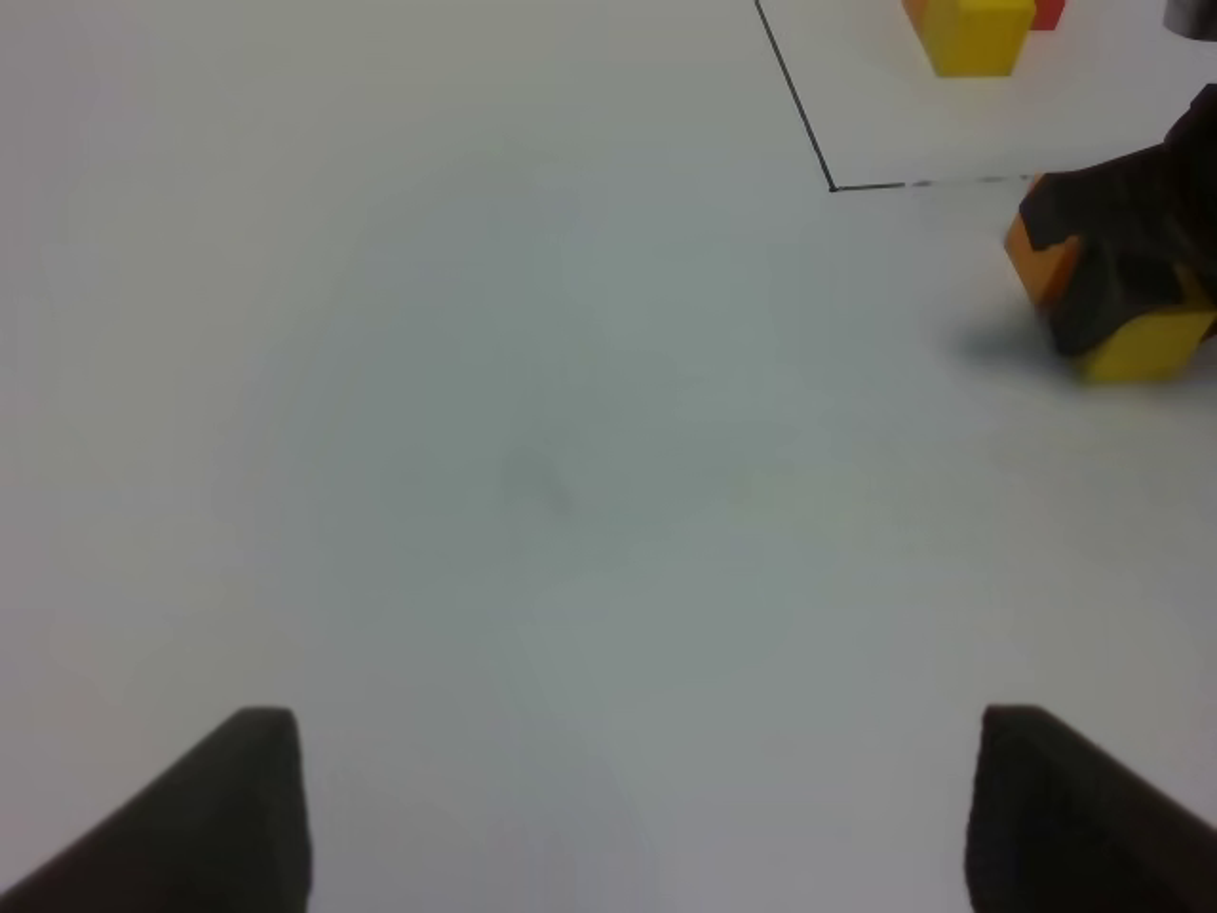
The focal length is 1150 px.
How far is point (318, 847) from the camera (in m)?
0.35
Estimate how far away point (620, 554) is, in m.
0.42
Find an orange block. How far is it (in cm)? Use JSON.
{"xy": [1046, 271], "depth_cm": 49.4}
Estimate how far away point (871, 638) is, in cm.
40.2
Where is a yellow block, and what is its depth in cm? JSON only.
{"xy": [970, 37], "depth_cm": 58.4}
